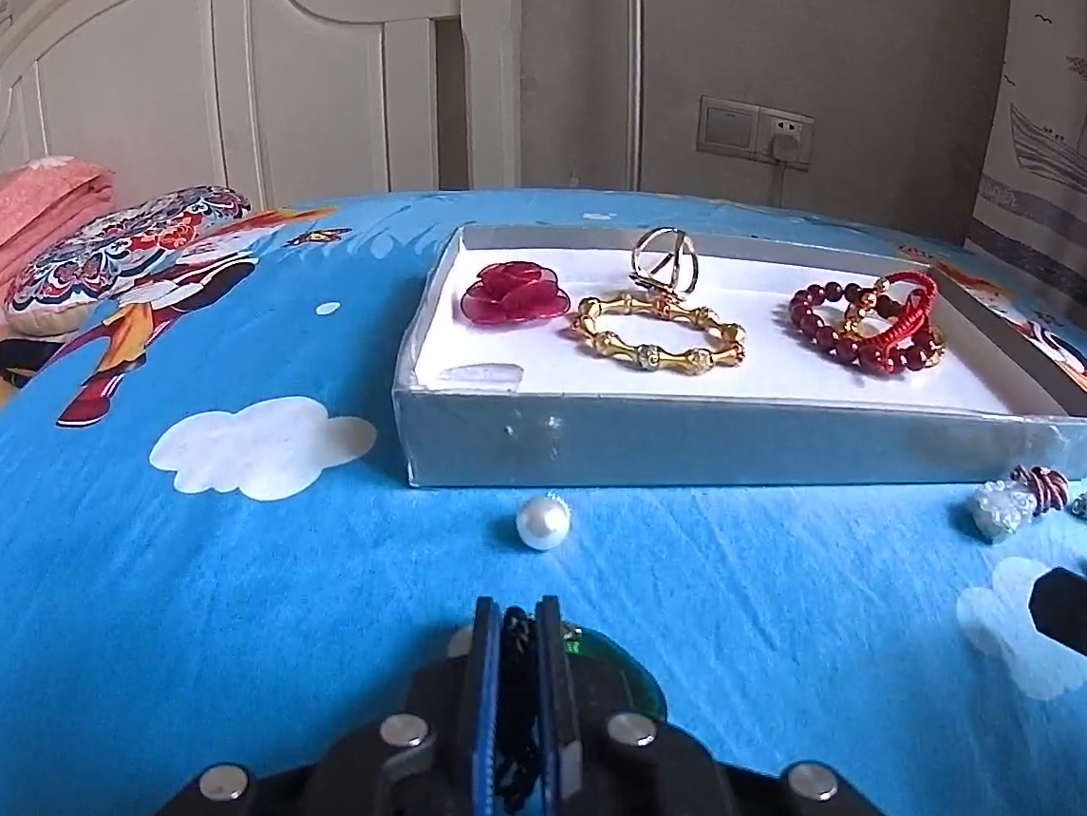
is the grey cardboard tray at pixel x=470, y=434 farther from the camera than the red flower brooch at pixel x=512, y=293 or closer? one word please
closer

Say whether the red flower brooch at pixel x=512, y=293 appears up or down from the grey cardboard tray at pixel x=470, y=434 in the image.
up

